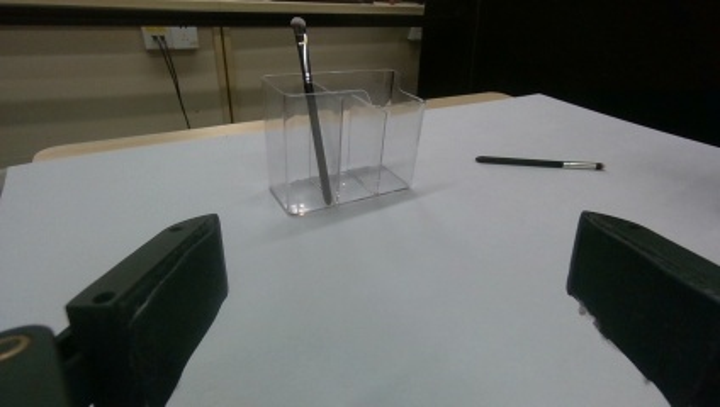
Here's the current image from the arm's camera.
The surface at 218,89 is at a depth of 56.7 inches.
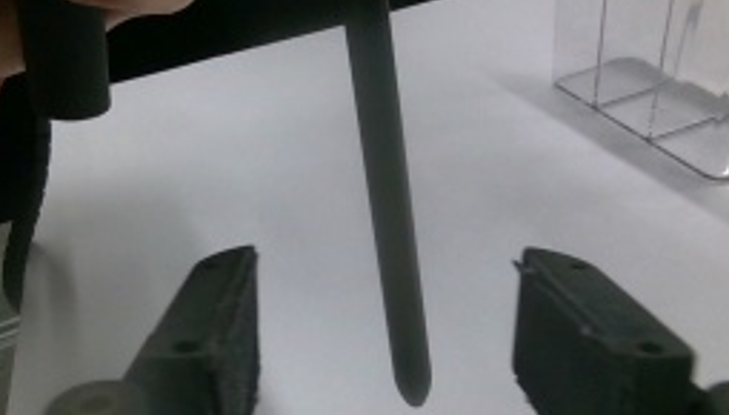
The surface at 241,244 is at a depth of 11.2 inches.
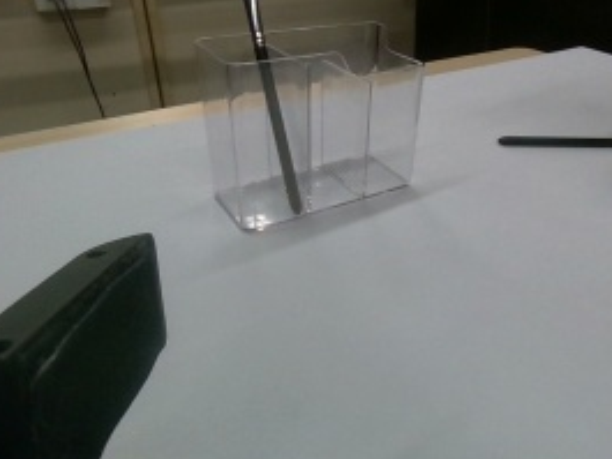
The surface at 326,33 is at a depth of 12.8 inches.
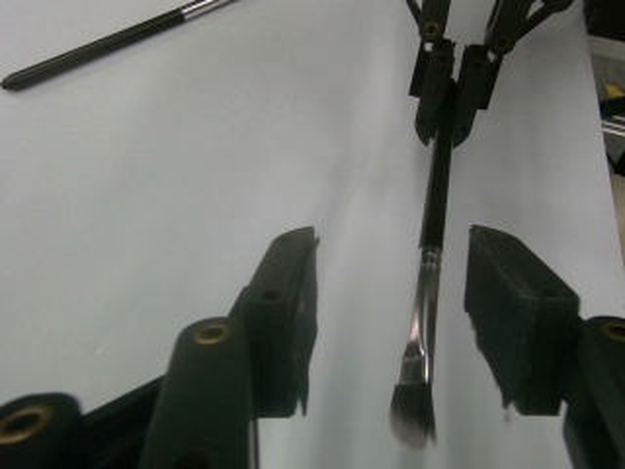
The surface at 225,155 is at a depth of 8.5 inches.
